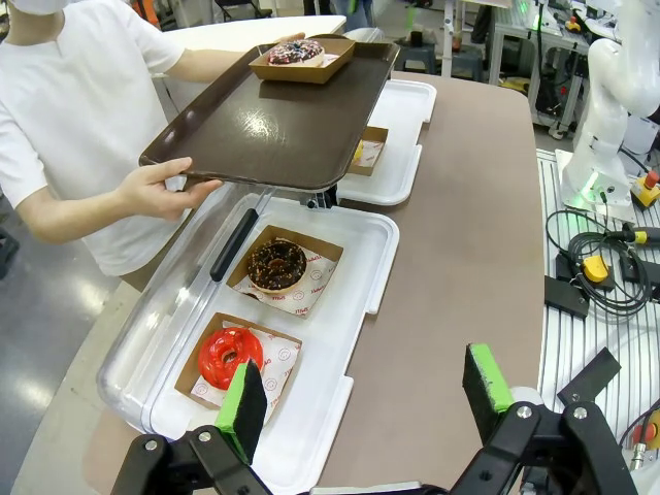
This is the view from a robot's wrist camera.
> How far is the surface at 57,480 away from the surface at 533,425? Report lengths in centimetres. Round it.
184
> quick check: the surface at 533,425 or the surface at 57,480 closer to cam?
surface at 533,425
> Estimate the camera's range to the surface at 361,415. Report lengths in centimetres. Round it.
45
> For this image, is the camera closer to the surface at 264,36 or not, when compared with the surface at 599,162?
no
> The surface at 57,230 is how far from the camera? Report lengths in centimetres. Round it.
45
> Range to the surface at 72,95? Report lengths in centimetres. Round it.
46
